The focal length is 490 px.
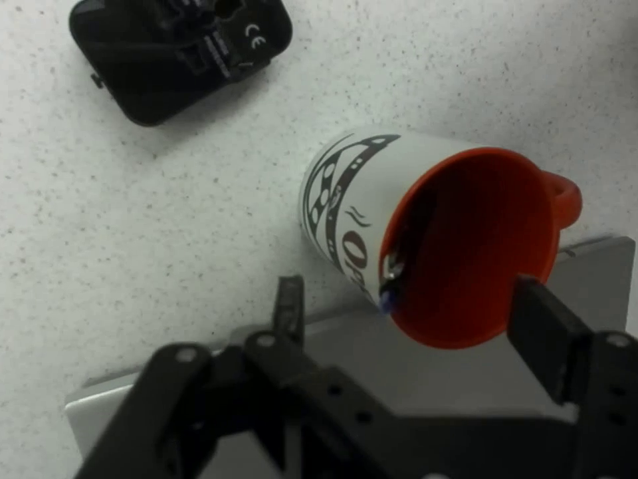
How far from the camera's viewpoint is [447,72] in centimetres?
26.8

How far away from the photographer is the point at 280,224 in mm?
261

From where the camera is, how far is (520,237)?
0.689 feet

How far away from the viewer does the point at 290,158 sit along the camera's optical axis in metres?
0.25

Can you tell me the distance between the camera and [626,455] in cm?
7.6

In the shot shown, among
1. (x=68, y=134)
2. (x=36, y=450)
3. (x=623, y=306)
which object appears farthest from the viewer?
(x=623, y=306)

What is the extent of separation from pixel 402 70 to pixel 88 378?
0.23m

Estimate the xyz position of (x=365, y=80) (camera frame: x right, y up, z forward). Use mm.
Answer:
(24, 83, 254)

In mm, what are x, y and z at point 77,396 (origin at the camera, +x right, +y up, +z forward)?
(-116, -76, 234)

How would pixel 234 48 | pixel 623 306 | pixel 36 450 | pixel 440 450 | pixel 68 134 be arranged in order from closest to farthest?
pixel 440 450 → pixel 234 48 → pixel 68 134 → pixel 36 450 → pixel 623 306

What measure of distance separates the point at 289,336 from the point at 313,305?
0.516ft

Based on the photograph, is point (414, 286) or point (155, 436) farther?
point (414, 286)

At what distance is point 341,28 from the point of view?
24.2 centimetres

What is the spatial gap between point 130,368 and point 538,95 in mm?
279

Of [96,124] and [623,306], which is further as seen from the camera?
[623,306]

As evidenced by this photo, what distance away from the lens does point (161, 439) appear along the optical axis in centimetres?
8.7

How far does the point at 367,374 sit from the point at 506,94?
0.18 m

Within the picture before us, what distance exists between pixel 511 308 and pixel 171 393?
11.4 cm

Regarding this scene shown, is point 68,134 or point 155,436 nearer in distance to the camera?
point 155,436

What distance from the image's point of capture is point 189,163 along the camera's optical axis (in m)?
0.23

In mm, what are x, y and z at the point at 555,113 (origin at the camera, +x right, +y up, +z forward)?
(145, 77, 301)

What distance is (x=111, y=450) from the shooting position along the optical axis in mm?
85

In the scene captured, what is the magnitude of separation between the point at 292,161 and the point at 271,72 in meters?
0.04
